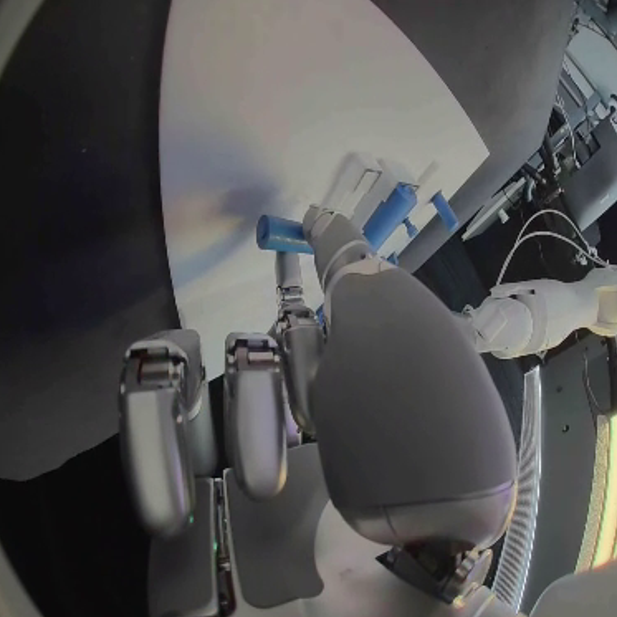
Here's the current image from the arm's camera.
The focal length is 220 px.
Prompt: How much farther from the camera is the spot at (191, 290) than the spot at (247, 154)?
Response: about 53mm

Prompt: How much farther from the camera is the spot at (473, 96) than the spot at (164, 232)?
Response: about 24mm

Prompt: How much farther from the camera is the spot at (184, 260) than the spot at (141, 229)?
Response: about 30mm

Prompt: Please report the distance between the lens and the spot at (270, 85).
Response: about 72mm

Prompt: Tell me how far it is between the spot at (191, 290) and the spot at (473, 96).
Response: about 262mm

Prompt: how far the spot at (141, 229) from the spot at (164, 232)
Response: about 12mm

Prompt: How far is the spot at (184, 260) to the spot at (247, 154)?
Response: about 63mm

